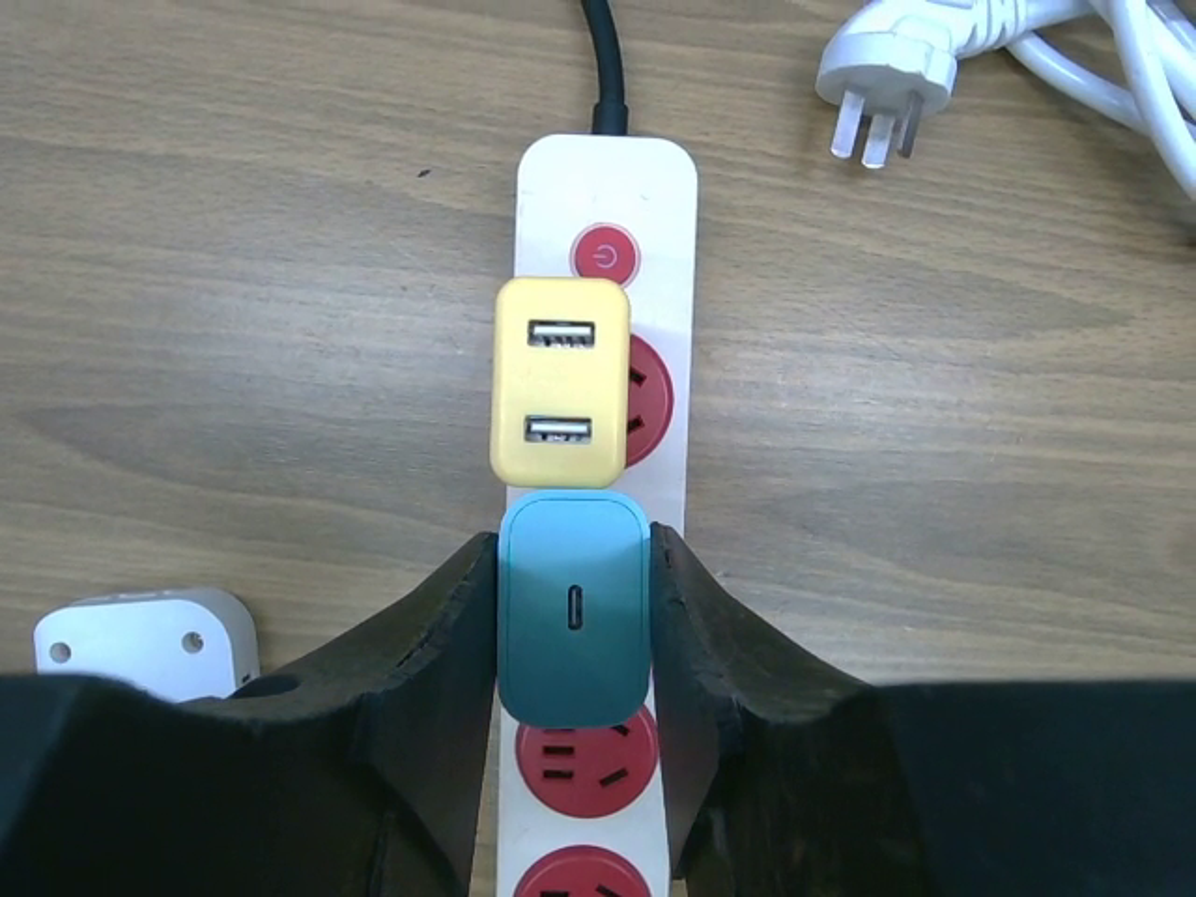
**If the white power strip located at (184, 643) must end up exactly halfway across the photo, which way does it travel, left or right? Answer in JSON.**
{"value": "right"}

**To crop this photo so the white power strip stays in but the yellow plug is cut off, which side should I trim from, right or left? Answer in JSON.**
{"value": "right"}

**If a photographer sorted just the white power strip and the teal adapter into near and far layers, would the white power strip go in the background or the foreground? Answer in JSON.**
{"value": "the background"}

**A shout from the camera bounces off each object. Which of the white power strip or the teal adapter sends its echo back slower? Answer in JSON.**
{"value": "the white power strip"}

